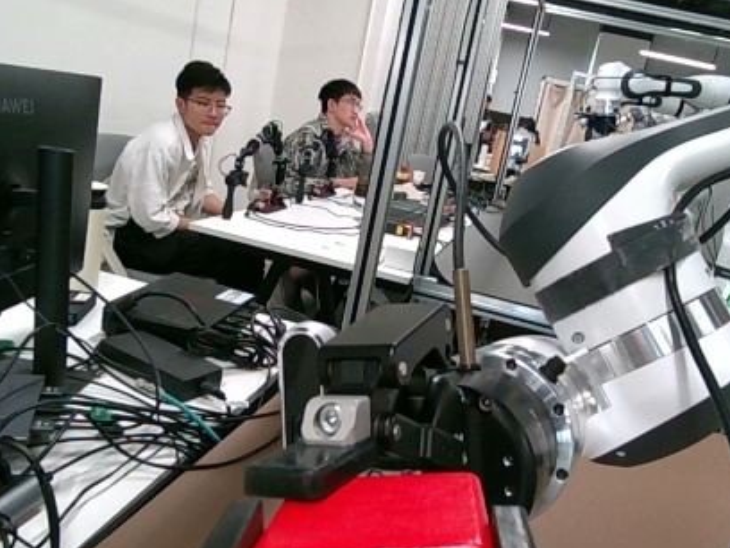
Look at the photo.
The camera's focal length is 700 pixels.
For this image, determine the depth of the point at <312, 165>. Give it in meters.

about 3.079 m

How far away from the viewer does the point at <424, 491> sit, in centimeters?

about 16.2 cm

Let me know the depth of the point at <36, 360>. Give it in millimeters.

about 960 mm

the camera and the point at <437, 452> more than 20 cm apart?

yes

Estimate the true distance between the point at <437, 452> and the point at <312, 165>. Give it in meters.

about 2.861 m

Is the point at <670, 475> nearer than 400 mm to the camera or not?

no

